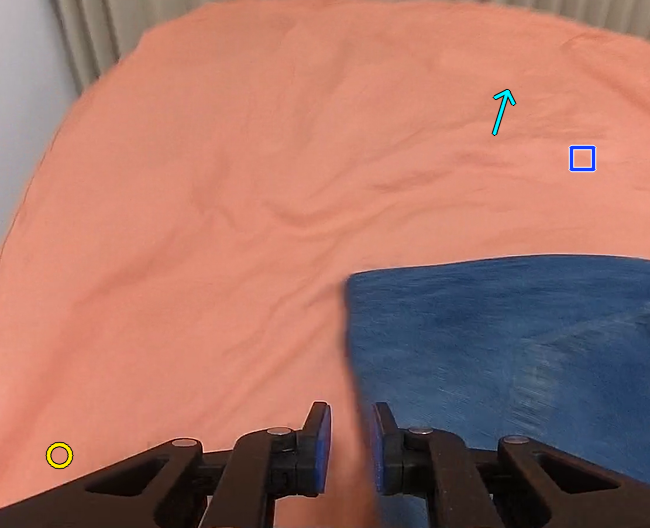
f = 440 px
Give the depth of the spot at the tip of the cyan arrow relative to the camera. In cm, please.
47.5
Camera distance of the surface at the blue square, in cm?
38.0
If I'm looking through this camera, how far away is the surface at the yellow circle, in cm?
17.7
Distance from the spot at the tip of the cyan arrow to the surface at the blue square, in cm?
14.5
